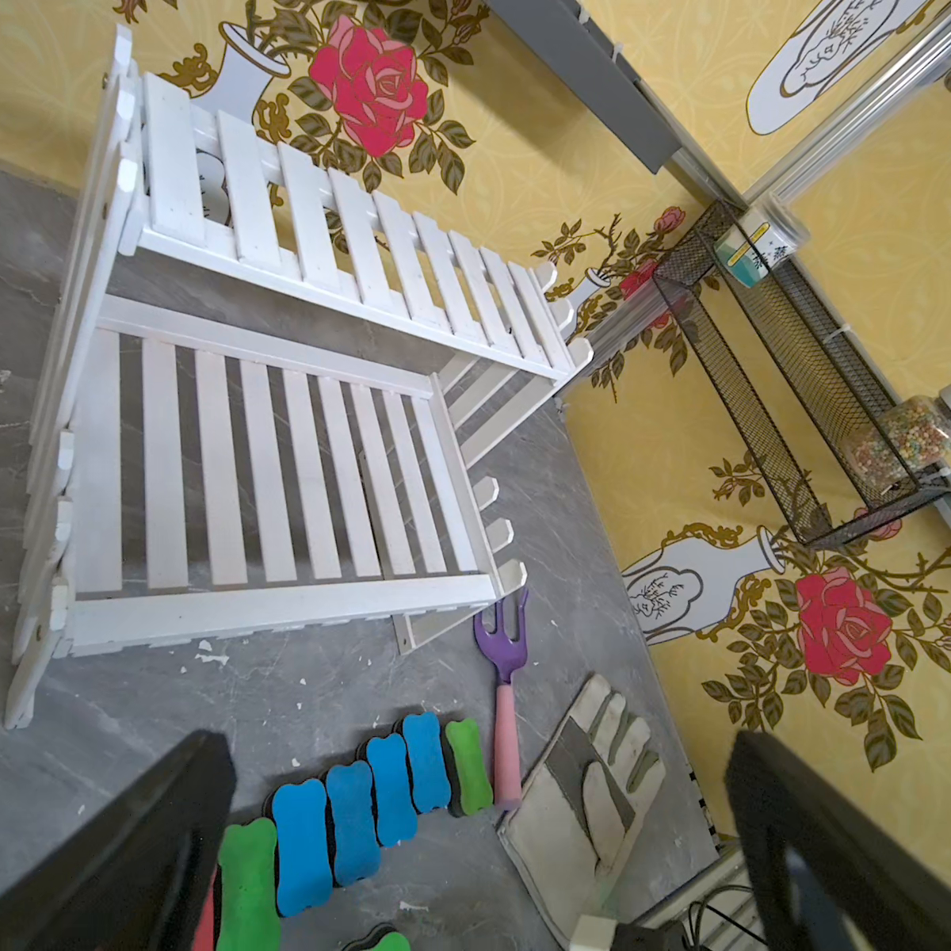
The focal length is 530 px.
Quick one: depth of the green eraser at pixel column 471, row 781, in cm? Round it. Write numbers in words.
Forty-seven centimetres
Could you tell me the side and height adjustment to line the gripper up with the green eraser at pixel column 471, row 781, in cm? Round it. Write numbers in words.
Left zero centimetres; down thirty-six centimetres
